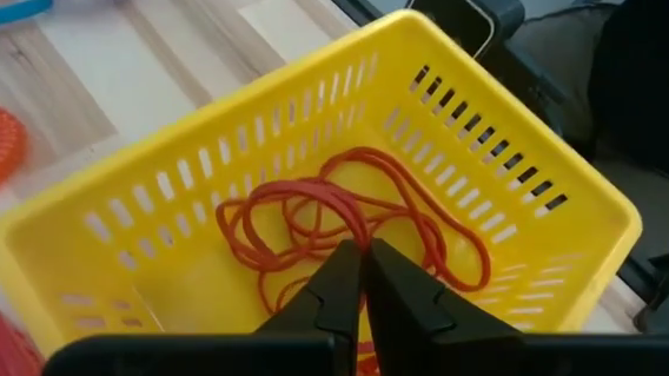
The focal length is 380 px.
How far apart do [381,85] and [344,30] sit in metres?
0.073

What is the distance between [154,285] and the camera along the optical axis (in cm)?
13.4

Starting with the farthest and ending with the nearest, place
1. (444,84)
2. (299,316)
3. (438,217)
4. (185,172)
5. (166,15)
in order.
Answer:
(166,15) → (438,217) → (444,84) → (185,172) → (299,316)

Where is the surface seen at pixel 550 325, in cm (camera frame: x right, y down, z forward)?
(6.0, 3.8, 10.5)

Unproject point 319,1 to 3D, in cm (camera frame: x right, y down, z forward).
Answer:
(-0.9, -10.9, 22.3)

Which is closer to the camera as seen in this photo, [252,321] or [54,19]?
[252,321]

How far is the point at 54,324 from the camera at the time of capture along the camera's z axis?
7.8 cm

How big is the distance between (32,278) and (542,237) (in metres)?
0.161

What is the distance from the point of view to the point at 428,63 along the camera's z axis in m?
0.148

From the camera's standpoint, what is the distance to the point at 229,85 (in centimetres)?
18.3

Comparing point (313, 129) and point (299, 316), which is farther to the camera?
point (313, 129)

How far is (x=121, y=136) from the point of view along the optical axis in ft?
0.523

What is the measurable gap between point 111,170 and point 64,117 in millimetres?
90

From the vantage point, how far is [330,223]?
157 millimetres

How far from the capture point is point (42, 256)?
0.089 meters

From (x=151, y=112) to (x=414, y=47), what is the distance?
0.115 meters

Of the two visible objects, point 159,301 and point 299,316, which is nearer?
point 299,316

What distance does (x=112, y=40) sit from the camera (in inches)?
7.07

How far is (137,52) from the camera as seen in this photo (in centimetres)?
18.0

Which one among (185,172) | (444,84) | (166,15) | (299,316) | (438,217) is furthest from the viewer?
(166,15)

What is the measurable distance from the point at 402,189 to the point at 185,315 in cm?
10.0

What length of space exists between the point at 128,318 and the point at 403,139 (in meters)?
0.127

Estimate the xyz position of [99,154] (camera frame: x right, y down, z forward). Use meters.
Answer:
(-0.096, -0.013, 0.153)
